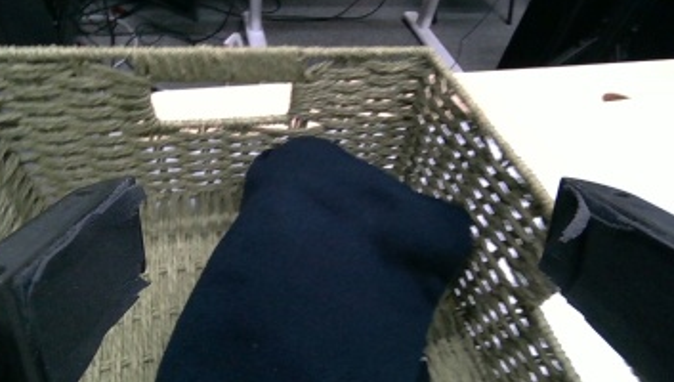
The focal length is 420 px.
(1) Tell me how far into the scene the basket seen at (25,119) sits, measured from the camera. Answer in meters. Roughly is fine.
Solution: Roughly 0.22 m
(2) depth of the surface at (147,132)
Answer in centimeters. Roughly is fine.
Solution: Roughly 25 cm
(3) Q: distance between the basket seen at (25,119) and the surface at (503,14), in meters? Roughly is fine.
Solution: Roughly 2.32 m
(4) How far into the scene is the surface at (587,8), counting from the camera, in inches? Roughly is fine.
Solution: Roughly 52 in
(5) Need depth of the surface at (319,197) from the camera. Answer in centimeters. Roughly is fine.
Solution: Roughly 22 cm
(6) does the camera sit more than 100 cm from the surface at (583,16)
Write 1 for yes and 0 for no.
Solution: 1
